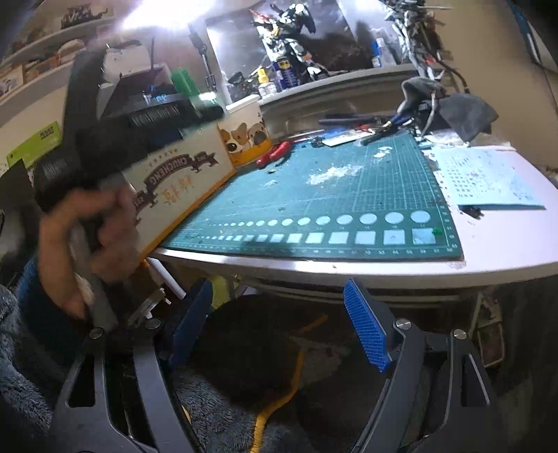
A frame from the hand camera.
### Give the depth of point [157, 92] relative to the camera. In cm, please. Number only.
59.9

### Guess how far point [384, 249] is from the lens. In cm, please. Number only.
13.4

### Which has the lower depth value, point [321, 276] or point [416, 154]?
point [321, 276]

### Which is closer to where the photo was taken from, point [442, 239] or point [162, 194]?
point [442, 239]

### What's the camera depth reading for point [358, 273]? In cm, please. Number only.
13.0

